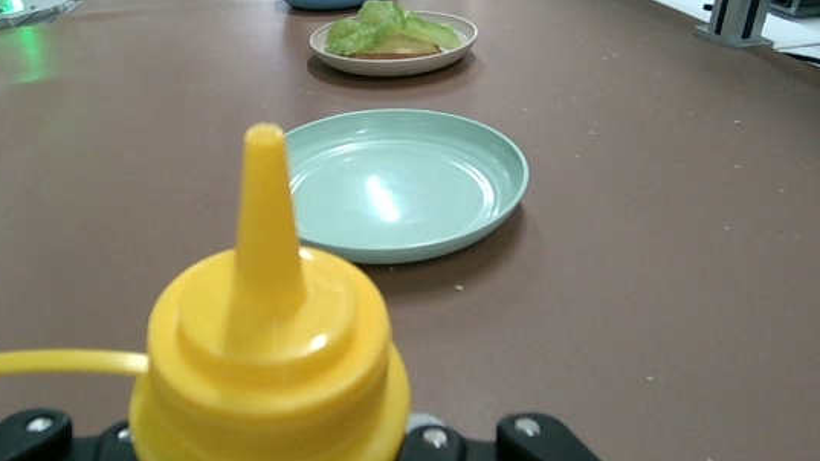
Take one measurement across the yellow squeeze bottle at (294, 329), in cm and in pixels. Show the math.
Actual size ≈ 4.2 cm
Opposite edges: (148, 329), (390, 329)
Size in the image = 390 - 148 = 242 px
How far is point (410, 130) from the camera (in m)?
0.497
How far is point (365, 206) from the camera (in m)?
0.416
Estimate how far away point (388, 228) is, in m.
0.391
